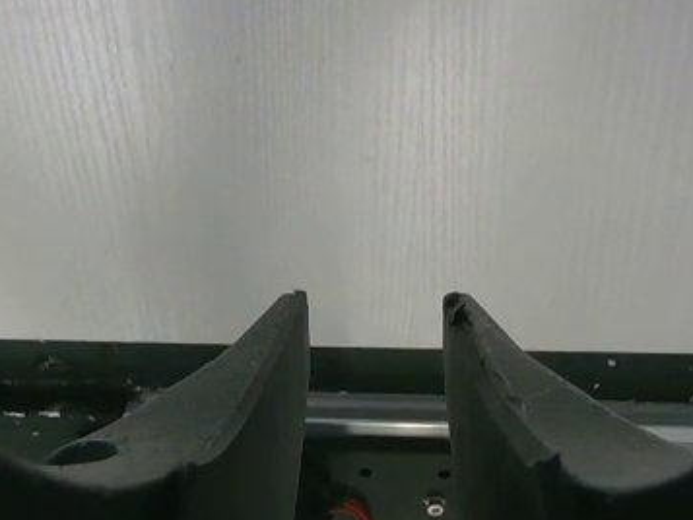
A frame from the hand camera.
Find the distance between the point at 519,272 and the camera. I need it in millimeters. roughly 332 mm
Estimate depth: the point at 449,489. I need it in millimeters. roughly 394 mm
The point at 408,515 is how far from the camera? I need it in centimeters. roughly 41.4 cm
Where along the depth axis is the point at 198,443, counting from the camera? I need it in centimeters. roughly 8.0 cm
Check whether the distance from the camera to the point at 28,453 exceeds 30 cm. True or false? true
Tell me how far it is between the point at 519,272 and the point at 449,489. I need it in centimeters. roughly 13.0 cm
